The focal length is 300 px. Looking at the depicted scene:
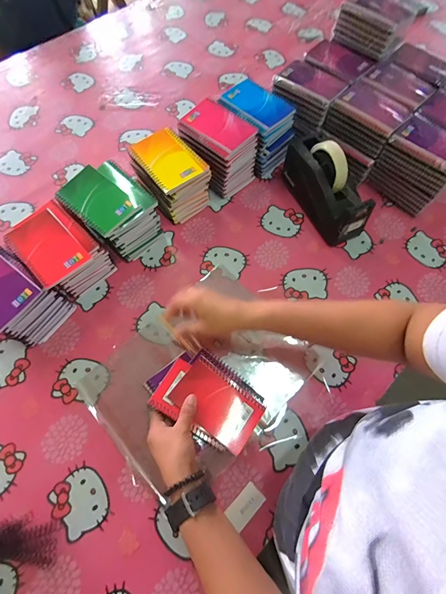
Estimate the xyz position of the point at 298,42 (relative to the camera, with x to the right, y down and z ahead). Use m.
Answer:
(0.218, -0.740, 0.863)

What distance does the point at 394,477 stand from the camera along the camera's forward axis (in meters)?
0.213

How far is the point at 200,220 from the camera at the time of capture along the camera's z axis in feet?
1.993

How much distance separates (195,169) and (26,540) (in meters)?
0.607

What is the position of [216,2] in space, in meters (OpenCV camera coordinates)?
(-0.019, -0.914, 0.925)

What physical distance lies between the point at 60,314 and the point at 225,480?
376 millimetres

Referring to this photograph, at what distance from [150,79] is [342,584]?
39.44 inches

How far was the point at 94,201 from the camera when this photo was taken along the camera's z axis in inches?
19.45

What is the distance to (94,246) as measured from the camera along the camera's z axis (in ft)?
1.584

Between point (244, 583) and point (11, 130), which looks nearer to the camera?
point (244, 583)

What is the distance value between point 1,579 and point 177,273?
49.0cm

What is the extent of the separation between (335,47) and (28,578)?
3.524 feet

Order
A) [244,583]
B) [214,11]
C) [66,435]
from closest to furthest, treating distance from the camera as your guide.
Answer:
[244,583] → [66,435] → [214,11]

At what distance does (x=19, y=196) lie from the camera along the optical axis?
24.68 inches

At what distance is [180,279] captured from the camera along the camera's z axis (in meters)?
0.557

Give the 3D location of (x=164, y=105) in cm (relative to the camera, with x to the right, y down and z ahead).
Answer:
(-14.7, -48.1, 74.8)

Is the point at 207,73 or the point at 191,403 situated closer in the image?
the point at 191,403

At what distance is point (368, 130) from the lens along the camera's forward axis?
0.577 metres

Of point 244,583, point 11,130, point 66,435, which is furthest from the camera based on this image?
point 11,130

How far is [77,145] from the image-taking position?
2.250 feet

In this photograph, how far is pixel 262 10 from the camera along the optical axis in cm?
92.7

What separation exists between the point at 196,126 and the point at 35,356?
1.637 feet

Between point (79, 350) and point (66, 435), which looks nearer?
point (66, 435)
